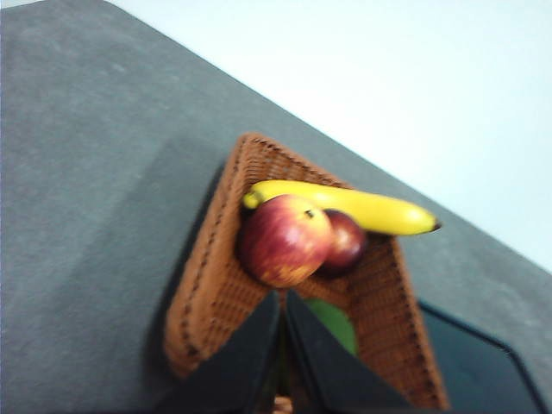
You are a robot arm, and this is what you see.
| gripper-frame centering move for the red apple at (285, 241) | 0.001 m to the right; 0.056 m down |
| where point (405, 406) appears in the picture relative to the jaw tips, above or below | below |
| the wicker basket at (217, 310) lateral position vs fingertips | 0.048 m to the left |
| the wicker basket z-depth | 0.282 m |
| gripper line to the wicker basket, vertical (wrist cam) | 0.097 m down |
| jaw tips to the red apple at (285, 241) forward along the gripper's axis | 0.162 m |
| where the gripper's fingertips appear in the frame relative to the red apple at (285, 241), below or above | below |
